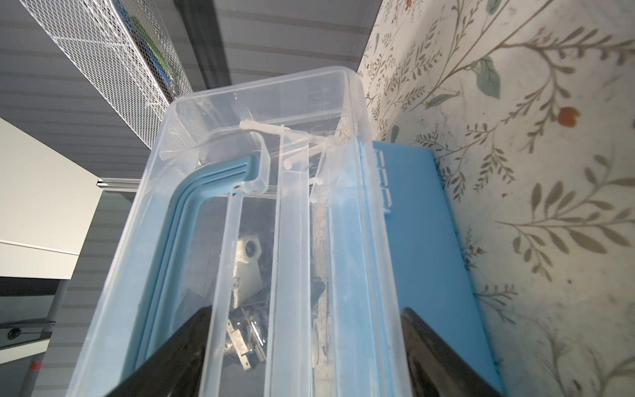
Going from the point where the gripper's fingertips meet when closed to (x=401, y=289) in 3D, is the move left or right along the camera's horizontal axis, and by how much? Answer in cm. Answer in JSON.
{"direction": "right", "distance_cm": 6.4}

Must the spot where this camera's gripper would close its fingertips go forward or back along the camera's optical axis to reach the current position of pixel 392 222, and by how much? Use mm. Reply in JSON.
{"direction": "forward", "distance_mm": 73}

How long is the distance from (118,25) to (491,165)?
433 millimetres

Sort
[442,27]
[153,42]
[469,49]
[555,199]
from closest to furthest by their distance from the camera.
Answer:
[555,199] < [469,49] < [442,27] < [153,42]

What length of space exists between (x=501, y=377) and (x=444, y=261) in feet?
0.220

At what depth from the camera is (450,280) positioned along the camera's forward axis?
160 mm

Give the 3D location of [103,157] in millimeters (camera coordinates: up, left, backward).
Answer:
(121, 728, -800)

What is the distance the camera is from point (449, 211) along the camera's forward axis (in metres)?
0.184

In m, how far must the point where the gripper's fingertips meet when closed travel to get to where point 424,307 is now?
0.098

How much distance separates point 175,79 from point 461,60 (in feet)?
1.499

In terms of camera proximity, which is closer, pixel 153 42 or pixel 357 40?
pixel 153 42

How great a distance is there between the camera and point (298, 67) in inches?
19.16

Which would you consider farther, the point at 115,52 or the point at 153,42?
the point at 153,42

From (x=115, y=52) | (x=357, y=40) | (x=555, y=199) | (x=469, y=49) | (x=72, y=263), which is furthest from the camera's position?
(x=72, y=263)

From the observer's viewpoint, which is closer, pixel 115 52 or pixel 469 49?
pixel 469 49

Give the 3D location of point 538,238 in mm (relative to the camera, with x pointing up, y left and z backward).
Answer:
(-22, -126, -120)

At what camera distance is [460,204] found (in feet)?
0.569

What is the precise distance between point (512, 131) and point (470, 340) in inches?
4.94

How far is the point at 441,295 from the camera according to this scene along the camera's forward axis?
0.154 metres

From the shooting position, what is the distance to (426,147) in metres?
0.218

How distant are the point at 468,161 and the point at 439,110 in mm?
58

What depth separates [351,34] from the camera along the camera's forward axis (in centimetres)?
42.4

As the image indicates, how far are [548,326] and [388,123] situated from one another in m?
0.239

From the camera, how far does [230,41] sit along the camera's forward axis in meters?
0.434

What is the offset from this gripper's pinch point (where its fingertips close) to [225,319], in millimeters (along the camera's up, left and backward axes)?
(-1, 34, -4)

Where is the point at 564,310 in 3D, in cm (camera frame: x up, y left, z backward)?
(-5.3, -12.6, -10.8)

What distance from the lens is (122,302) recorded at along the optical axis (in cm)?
10.8
